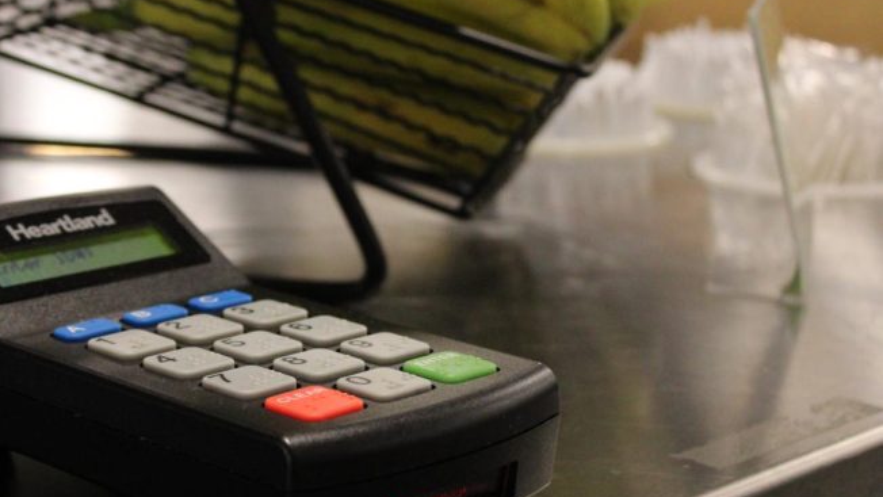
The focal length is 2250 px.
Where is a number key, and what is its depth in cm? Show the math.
Position in the image: (249, 383)
Opposite edges: (202, 382), (297, 385)
Apparent size = √((297 − 202)² + (385 − 382)²) = 95 px
True size ≈ 2.1 cm
Depth = focal length × true size / apparent size = 2250 × 2.1 / 95 = 49.7 cm
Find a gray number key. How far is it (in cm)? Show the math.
Position in the image: (383, 385)
Opposite edges: (337, 385), (429, 385)
Apparent size = 429 − 337 = 92 px
True size ≈ 2.1 cm
Depth = focal length × true size / apparent size = 2250 × 2.1 / 92 = 51.4 cm
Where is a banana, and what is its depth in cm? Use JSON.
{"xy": [333, 35], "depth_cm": 75.3}
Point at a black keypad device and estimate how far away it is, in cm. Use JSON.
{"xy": [205, 383], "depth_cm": 50.5}
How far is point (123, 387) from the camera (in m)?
0.507
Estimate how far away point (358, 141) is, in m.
0.798
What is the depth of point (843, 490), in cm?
60.2
